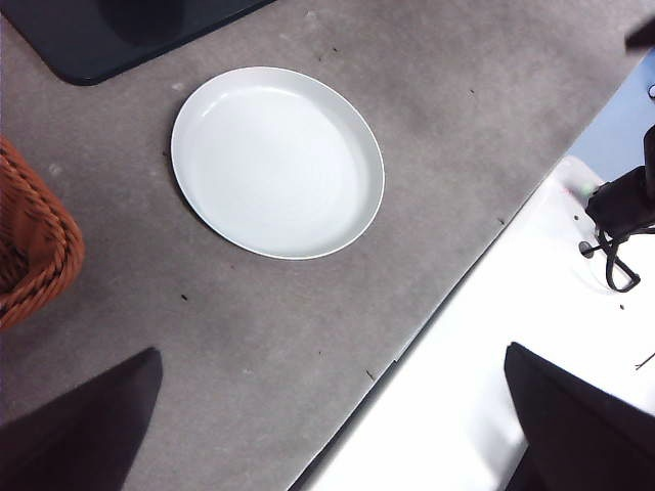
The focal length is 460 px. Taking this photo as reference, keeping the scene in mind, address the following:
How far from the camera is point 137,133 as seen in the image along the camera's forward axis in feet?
1.264

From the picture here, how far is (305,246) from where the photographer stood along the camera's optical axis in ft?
1.291

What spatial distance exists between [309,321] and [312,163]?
0.147 metres

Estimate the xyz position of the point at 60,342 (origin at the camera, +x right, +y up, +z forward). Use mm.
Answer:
(-185, -65, 316)

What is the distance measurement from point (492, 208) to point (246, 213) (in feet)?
0.848

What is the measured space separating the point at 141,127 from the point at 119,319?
6.35 inches

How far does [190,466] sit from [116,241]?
0.170 metres

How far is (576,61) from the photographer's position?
628 millimetres

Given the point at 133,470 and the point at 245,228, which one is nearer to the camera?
the point at 133,470

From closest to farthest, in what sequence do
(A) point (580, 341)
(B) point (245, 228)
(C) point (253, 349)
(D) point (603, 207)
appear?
(C) point (253, 349) < (B) point (245, 228) < (A) point (580, 341) < (D) point (603, 207)

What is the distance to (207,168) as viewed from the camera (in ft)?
1.277

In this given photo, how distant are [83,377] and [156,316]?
6.0cm

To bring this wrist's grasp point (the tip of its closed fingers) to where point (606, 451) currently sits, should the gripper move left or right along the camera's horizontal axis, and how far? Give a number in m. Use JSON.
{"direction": "right", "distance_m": 0.047}

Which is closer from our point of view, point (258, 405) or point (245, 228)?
point (258, 405)

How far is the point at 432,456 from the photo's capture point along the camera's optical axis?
14.69 inches

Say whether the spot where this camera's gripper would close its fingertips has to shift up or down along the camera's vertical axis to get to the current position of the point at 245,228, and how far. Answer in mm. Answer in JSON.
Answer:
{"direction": "up", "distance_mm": 44}

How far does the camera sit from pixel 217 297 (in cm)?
36.1

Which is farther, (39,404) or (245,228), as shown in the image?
(245,228)

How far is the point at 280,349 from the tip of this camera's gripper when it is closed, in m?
0.249

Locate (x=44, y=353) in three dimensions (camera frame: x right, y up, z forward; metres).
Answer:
(-0.193, -0.071, 0.310)

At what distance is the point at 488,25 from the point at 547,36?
95mm

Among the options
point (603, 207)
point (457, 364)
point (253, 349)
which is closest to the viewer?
point (253, 349)

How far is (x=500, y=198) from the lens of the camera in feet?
1.623

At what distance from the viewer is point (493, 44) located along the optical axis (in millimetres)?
582

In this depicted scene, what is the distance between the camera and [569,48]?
633 millimetres

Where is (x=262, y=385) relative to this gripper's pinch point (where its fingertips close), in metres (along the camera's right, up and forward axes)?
(-0.056, -0.075, 0.227)

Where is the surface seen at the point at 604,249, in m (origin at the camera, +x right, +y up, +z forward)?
(0.299, -0.003, 0.519)
